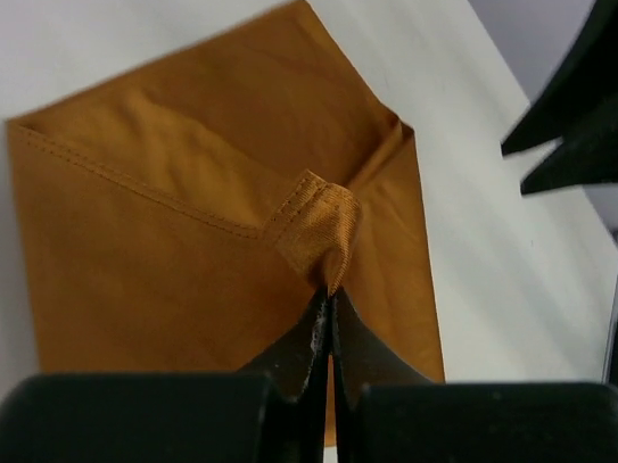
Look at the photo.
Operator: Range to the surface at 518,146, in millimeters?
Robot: I'd estimate 262 millimeters.
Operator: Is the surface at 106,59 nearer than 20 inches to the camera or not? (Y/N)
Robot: Y
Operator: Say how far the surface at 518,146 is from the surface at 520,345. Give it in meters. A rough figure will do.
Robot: That's roughly 0.24 meters.
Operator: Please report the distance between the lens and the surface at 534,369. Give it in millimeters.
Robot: I'd say 420 millimeters.
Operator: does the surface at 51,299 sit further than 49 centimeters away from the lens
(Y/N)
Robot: N
